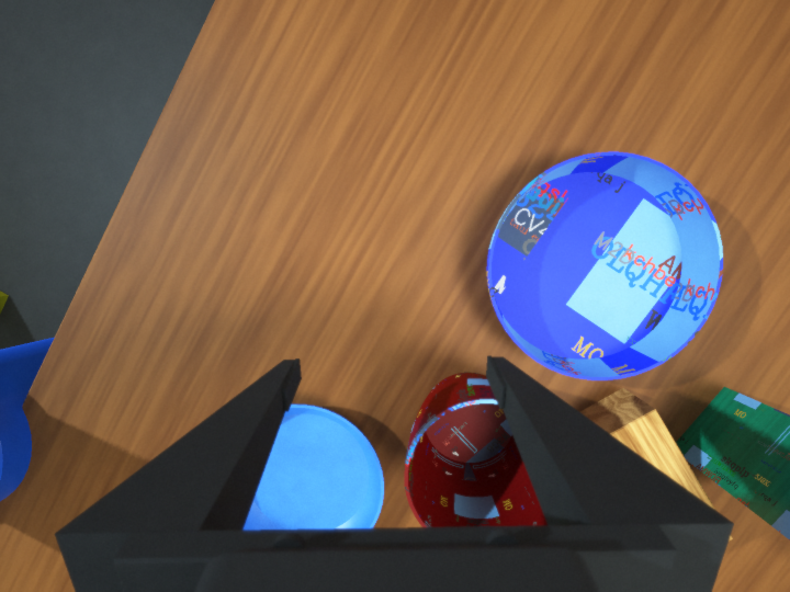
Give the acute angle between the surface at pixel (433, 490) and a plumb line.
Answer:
6°
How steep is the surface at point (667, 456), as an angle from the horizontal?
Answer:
0°
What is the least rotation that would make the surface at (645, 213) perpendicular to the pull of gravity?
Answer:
0°
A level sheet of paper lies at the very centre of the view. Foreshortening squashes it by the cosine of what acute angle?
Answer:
7°
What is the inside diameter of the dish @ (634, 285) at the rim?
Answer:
0.100 m
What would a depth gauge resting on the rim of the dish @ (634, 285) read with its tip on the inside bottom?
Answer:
0.021 m
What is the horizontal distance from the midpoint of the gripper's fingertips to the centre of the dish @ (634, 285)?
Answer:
0.097 m
